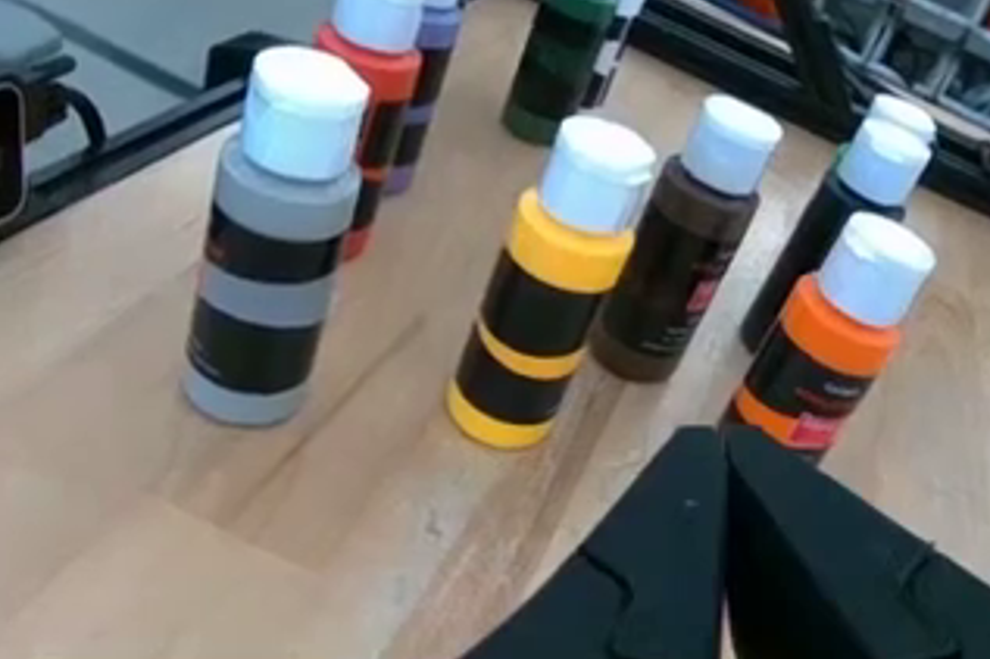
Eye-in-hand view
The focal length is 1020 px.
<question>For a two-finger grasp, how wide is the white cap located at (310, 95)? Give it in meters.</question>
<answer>0.025 m</answer>
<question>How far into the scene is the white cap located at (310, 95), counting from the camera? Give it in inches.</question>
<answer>9.1 in</answer>
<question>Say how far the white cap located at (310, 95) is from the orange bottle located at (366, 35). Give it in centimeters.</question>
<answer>8.2 cm</answer>
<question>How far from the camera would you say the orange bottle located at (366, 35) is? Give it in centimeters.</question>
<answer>30.5 cm</answer>
